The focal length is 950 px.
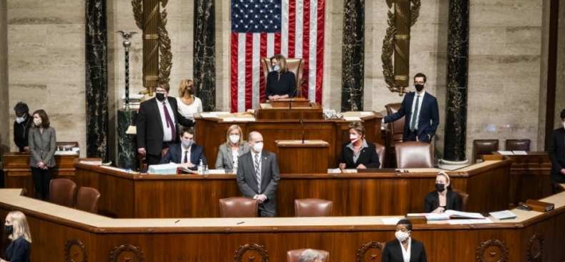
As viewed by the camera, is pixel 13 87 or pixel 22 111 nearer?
pixel 22 111

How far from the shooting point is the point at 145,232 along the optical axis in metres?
9.53

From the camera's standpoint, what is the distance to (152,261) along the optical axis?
959cm

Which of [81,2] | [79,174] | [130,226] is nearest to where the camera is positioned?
[130,226]

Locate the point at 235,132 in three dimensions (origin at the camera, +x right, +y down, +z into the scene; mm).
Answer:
(-570, 17, 11496)

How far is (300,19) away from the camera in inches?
635

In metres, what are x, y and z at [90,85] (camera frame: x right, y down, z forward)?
(-3.13, -0.74, 15.51)

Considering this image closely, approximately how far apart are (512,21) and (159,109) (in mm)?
6570

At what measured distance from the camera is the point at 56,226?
9.93m

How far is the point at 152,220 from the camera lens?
32.5 ft

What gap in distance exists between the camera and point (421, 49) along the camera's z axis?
16502mm

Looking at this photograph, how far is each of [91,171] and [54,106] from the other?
4006 mm

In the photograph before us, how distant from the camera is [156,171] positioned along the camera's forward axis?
11379 millimetres

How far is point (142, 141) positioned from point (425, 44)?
583cm

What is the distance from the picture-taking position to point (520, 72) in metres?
16.3

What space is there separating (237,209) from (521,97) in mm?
7687

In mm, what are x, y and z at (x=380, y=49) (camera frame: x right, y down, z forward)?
(1691, -1407, 16449)

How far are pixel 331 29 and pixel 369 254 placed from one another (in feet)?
24.1

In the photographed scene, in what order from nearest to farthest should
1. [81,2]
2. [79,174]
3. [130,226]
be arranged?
[130,226] → [79,174] → [81,2]

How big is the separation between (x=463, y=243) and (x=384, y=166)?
443cm

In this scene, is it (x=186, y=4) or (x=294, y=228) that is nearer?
(x=294, y=228)

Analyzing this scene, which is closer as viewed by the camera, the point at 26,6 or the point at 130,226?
the point at 130,226

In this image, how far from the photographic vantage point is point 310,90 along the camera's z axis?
1633 centimetres
